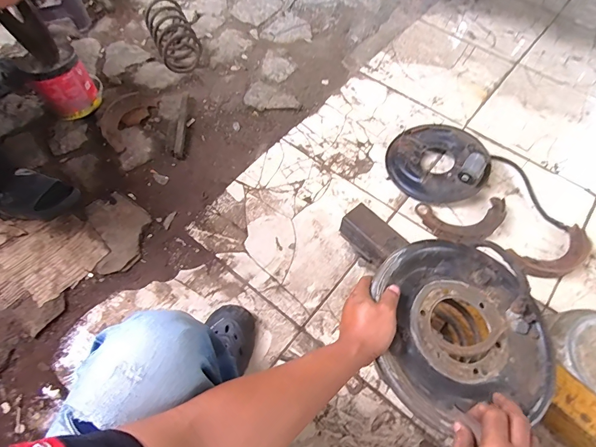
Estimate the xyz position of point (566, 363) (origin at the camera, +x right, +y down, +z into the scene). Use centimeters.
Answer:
(49.6, 25.9, 67.7)

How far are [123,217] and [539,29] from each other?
1607mm

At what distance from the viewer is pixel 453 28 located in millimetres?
1410

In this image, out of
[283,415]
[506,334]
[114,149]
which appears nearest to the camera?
[283,415]

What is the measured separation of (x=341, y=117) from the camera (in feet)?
3.773

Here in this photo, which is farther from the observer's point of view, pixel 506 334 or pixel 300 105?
pixel 300 105

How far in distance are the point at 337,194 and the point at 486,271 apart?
1.624 feet

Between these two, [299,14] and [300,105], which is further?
[299,14]

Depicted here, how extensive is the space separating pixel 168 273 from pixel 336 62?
3.029 feet

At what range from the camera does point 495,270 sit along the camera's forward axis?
22.61 inches

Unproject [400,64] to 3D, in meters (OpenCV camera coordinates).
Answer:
(0.357, -0.558, 1.273)

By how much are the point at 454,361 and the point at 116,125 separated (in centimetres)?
105.3

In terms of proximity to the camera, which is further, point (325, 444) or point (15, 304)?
point (15, 304)

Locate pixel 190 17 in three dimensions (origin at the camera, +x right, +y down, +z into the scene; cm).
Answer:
(-41.1, -78.9, 137.7)

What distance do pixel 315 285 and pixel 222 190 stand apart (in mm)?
373

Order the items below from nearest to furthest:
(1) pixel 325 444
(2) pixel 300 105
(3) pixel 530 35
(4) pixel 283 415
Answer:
(4) pixel 283 415, (1) pixel 325 444, (2) pixel 300 105, (3) pixel 530 35

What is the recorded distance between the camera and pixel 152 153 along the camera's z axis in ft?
3.447

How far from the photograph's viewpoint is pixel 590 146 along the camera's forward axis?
110.8 centimetres

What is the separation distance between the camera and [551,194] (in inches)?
39.85

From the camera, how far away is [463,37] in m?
1.377

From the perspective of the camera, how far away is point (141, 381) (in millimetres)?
306

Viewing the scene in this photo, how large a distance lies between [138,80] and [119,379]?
1134 millimetres

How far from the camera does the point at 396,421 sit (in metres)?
0.724
